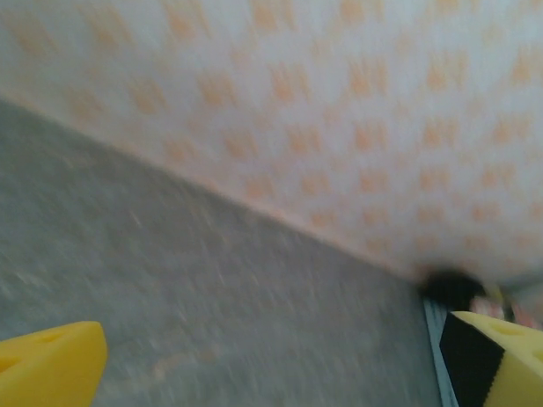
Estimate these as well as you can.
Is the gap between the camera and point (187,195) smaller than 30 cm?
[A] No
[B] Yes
[A]

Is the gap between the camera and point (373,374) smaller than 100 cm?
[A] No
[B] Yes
[B]

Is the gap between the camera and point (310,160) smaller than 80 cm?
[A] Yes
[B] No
[A]

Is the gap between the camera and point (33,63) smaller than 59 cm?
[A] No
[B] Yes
[B]

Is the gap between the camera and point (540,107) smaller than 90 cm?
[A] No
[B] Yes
[B]

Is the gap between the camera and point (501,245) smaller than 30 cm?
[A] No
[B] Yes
[A]

